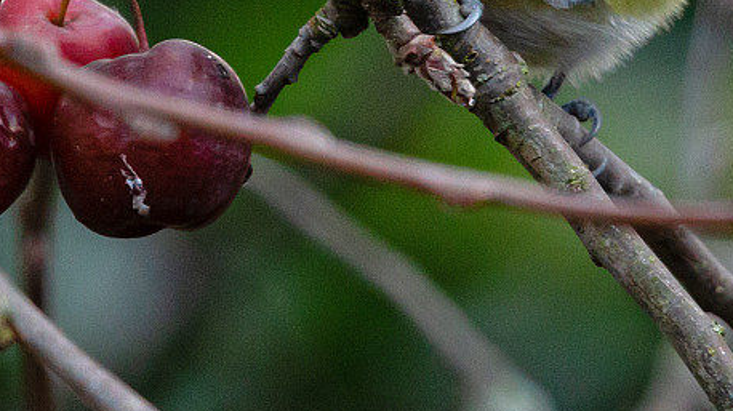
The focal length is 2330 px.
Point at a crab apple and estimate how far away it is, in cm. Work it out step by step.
Pixel: (146, 165)
Edges: (77, 218), (232, 71)
Apparent size = sqrt((232 - 77)^2 + (218 - 71)^2) = 214 px
Actual size: about 2.6 cm
Depth = focal length * actual size / apparent size = 2330 * 2.6 / 214 = 28.3 cm
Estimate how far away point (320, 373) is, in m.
0.40
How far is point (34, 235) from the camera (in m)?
0.35
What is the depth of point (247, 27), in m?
0.44
